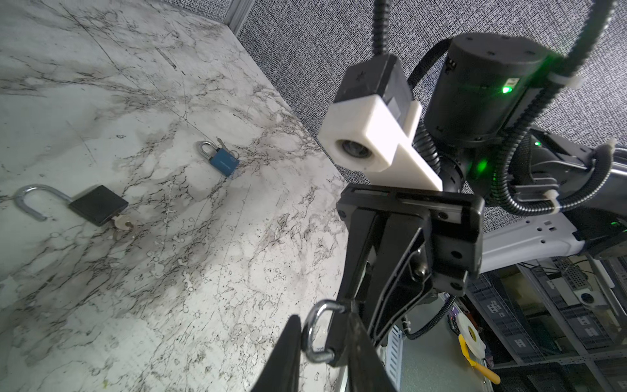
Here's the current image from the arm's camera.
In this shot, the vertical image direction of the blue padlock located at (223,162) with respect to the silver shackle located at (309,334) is up.
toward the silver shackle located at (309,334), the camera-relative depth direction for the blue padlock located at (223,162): closer
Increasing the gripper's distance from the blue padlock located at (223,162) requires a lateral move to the right.
